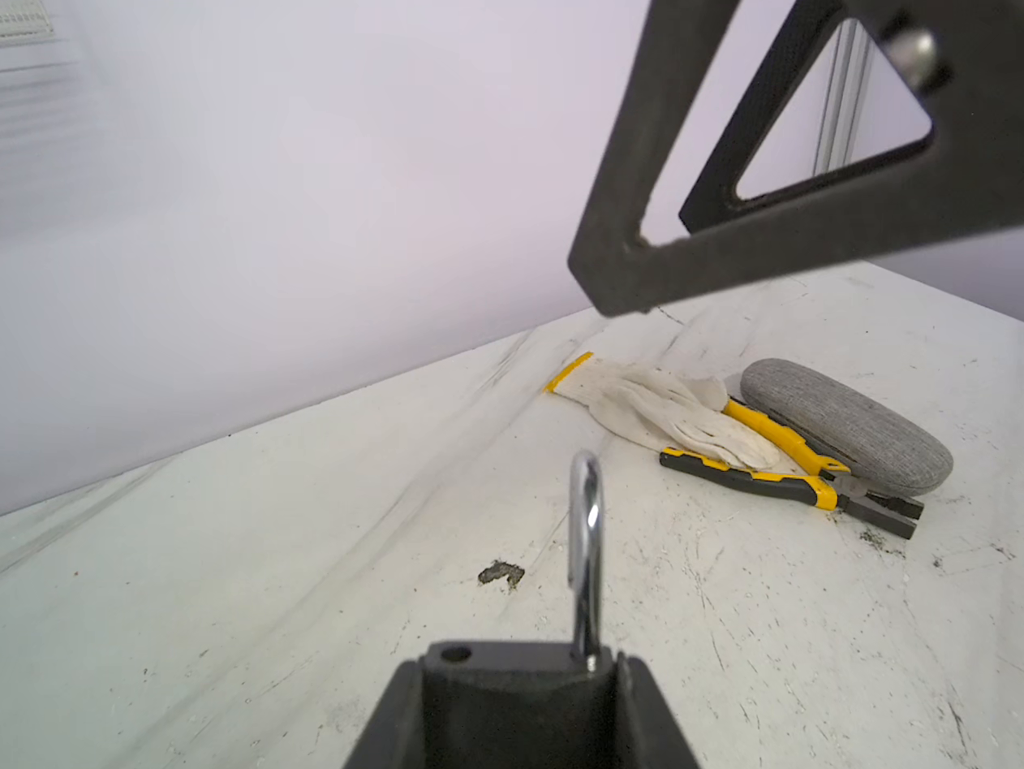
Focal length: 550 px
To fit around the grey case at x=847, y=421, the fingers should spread 5.5 centimetres.
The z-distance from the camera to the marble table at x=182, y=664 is 34.9 centimetres.
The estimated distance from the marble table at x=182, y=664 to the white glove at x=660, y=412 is 38.3 centimetres.
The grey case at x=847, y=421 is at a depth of 40.9 centimetres.
